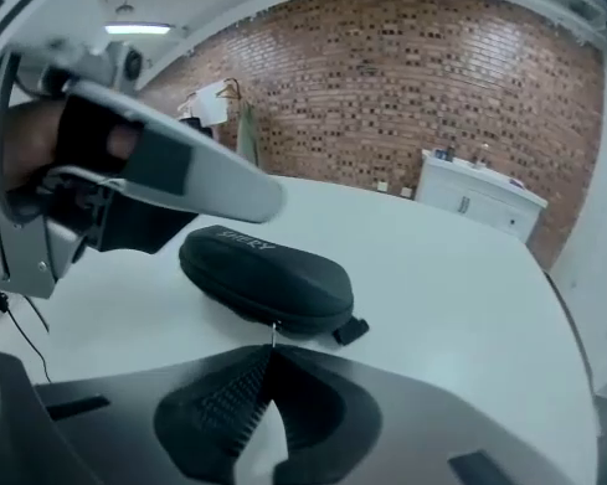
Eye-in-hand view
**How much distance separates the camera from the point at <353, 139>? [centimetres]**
182.0 centimetres

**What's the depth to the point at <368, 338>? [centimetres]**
14.8 centimetres

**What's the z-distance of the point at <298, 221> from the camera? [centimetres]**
33.0 centimetres

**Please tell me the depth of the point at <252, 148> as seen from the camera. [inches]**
76.8 inches

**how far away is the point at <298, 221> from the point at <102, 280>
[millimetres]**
326 millimetres

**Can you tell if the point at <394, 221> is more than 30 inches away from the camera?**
no

